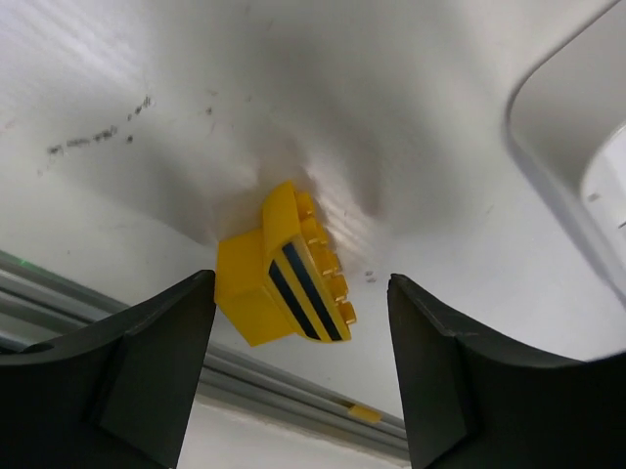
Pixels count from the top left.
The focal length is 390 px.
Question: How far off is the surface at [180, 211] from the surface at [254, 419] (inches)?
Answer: 6.4

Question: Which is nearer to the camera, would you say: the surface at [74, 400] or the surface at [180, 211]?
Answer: surface at [74, 400]

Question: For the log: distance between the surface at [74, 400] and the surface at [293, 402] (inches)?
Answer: 8.3

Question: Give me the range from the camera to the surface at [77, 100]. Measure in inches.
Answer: 4.5

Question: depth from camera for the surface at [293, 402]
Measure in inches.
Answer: 10.1

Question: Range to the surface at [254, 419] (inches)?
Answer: 9.7

